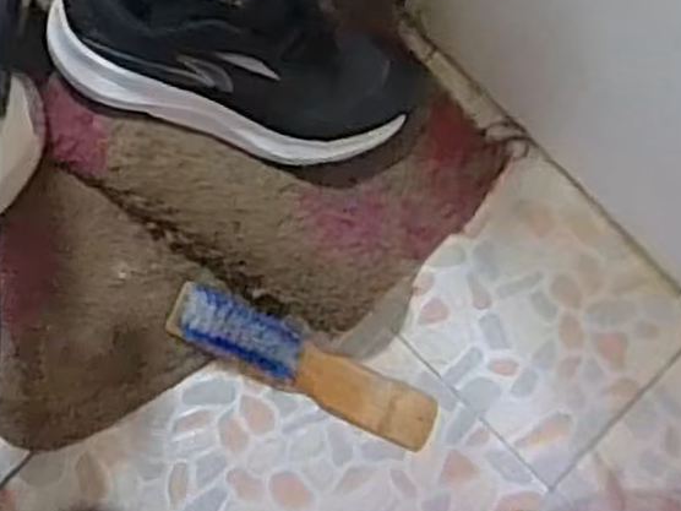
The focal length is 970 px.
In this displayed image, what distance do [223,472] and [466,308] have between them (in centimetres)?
22.4

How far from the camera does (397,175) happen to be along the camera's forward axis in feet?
2.458

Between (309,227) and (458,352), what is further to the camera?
(458,352)

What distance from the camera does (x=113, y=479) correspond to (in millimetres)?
693

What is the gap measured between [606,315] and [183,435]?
0.342 meters

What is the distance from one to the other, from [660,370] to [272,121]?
0.359 m

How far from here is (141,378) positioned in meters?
0.697

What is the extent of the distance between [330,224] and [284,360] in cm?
10.4

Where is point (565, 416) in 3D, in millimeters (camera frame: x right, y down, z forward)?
(171, 124, 767)

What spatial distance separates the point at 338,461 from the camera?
28.55 inches

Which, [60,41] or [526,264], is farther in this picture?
[526,264]

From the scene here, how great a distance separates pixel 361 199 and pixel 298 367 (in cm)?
13.5

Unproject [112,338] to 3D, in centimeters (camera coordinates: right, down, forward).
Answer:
(-16.7, 6.1, 69.0)

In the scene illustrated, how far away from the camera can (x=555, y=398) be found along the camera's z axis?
2.520 feet

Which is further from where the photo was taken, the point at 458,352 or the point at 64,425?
the point at 458,352

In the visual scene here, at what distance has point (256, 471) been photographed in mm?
712

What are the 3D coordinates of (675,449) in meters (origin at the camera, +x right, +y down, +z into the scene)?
(0.255, 0.150, 0.773)

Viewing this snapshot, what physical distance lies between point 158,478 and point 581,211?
0.383 metres

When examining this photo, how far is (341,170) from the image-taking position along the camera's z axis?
73.6cm

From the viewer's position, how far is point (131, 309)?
0.694 meters

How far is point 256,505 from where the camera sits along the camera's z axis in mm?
711
